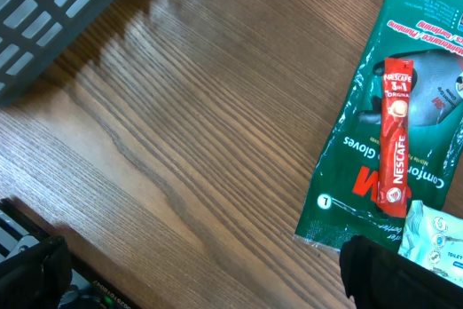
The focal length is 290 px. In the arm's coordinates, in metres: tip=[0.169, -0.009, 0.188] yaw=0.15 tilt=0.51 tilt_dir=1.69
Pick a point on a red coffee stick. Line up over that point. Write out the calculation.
Red coffee stick: pixel (397, 78)
Where the gripper would land: (206, 192)
Error right in the image ≈ 0.187 m
Error up in the image ≈ 0.115 m
Image right, in the arm's axes = (cos(yaw), sin(yaw)) = (cos(0.15), sin(0.15)) = (0.989, 0.149)
Image up, in the arm's axes = (-sin(yaw), cos(yaw)) = (-0.149, 0.989)
Move = error right × image right + error up × image up = 0.187 × (0.989, 0.149) + 0.115 × (-0.149, 0.989) = (0.168, 0.142) m
Target = tip + move = (0.169, -0.009) + (0.168, 0.142) = (0.337, 0.133) m
Distance to move = √(0.168² + 0.142²) = 0.220 m
Lined up before moving (within 0.02 m)? 0.220 ≥ 0.02, so no
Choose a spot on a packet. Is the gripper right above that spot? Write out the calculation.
Packet: pixel (431, 30)
Where the gripper would land: (206, 192)
Error right in the image ≈ 0.224 m
Error up in the image ≈ 0.165 m
Image right, in the arm's axes = (cos(yaw), sin(yaw)) = (cos(0.15), sin(0.15)) = (0.989, 0.149)
Image up, in the arm's axes = (-sin(yaw), cos(yaw)) = (-0.149, 0.989)
Move = error right × image right + error up × image up = 0.224 × (0.989, 0.149) + 0.165 × (-0.149, 0.989) = (0.197, 0.197) m
Target = tip + move = (0.169, -0.009) + (0.197, 0.197) = (0.366, 0.188) m
Distance to move = √(0.197² + 0.197²) = 0.279 m
Lined up (within 0.02 m)? 0.279 ≥ 0.02, so no
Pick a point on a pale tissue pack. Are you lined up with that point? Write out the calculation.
Pale tissue pack: pixel (446, 243)
Where the gripper would land: (206, 192)
Error right in the image ≈ 0.224 m
Error up in the image ≈ -0.042 m
Image right, in the arm's axes = (cos(yaw), sin(yaw)) = (cos(0.15), sin(0.15)) = (0.989, 0.149)
Image up, in the arm's axes = (-sin(yaw), cos(yaw)) = (-0.149, 0.989)
Move = error right × image right + error up × image up = 0.224 × (0.989, 0.149) + (-0.042) × (-0.149, 0.989) = (0.228, -0.008) m
Target = tip + move = (0.169, -0.009) + (0.228, -0.008) = (0.397, -0.017) m
Distance to move = √(0.228² + (-0.008)²) = 0.228 m
Lined up (within 0.02 m)? 0.228 ≥ 0.02, so no
